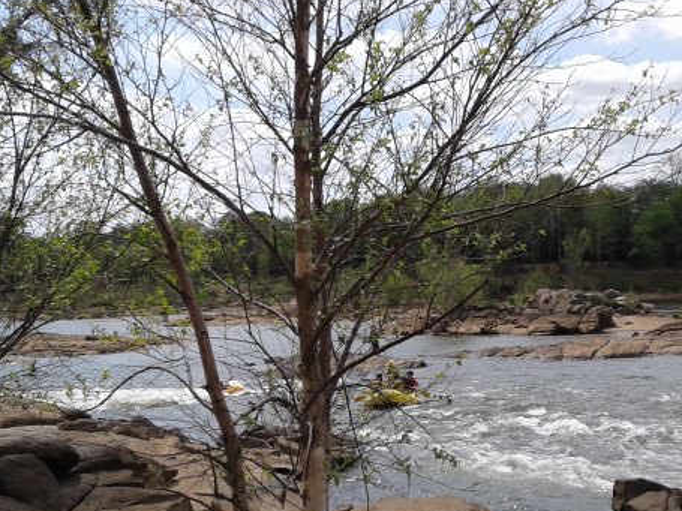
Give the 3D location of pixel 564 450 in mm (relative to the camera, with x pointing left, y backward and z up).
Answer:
(-3984, -17932, -3477)

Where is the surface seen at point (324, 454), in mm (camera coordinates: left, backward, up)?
(62, -3833, -752)

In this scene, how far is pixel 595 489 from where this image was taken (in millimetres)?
14927

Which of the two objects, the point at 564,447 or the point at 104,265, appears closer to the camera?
the point at 104,265

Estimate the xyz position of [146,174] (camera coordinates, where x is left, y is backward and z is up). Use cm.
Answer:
(78, -417, 32)

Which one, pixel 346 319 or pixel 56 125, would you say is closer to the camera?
pixel 346 319

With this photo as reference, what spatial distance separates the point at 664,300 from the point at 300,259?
7179cm

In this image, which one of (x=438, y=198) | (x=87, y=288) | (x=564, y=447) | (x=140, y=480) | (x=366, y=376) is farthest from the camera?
(x=564, y=447)

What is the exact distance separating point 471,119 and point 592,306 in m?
51.1

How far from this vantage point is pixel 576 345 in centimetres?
3822

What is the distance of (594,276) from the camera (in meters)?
77.5

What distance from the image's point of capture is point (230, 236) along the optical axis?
14.5 ft

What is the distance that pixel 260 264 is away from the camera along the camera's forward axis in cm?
446

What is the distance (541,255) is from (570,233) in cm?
162

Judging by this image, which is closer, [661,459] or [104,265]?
[104,265]

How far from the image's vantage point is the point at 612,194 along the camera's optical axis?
4.00m

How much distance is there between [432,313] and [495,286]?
0.42 meters

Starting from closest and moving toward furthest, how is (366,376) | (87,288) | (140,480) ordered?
1. (366,376)
2. (87,288)
3. (140,480)

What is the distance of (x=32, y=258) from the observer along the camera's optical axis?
613 centimetres

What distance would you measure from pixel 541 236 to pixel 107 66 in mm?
1852

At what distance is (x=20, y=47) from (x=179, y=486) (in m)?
11.3

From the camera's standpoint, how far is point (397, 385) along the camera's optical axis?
158 inches

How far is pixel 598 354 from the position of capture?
3567cm
